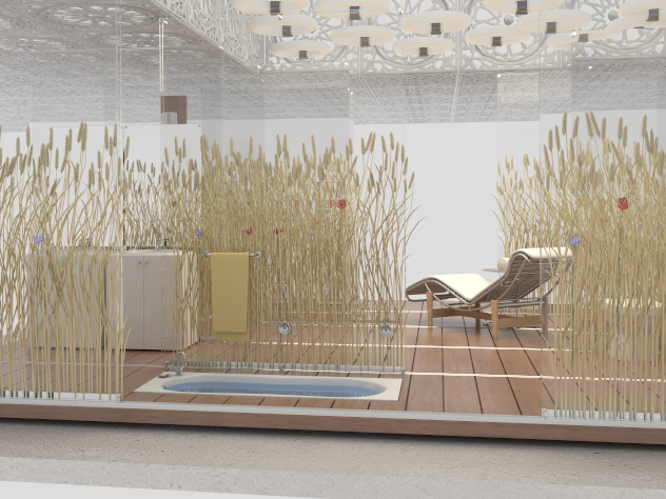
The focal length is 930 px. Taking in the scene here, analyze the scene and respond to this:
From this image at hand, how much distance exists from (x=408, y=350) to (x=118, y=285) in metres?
2.92

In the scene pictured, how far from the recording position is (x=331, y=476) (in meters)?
4.89

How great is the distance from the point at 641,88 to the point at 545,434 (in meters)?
2.00

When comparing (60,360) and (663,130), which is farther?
(60,360)

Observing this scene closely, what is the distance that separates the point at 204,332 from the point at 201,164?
1239 millimetres

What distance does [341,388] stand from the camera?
6.43 m

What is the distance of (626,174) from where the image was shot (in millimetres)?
5302

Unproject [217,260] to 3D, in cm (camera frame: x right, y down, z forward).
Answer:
(-84, 8, 678)

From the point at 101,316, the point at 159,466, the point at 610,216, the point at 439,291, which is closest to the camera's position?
the point at 159,466

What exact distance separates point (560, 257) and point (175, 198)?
2.90 meters

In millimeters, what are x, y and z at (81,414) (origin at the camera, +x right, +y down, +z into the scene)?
(-1557, 1023, 5753)

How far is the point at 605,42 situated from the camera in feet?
17.3

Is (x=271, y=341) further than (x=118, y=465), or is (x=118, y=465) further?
(x=271, y=341)

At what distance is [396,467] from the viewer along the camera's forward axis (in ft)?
16.4

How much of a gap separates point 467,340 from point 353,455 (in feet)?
11.7

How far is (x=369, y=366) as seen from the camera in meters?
6.78

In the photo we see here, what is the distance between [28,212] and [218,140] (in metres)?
1.63

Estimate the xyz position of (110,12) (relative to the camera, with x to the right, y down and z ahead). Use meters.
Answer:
(-1.36, -1.46, 5.58)

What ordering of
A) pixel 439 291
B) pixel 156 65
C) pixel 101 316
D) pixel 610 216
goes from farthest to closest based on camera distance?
pixel 439 291, pixel 156 65, pixel 101 316, pixel 610 216

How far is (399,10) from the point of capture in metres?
6.62

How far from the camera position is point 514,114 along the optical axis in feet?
33.6

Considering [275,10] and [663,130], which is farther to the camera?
[275,10]

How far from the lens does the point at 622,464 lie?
5.12m
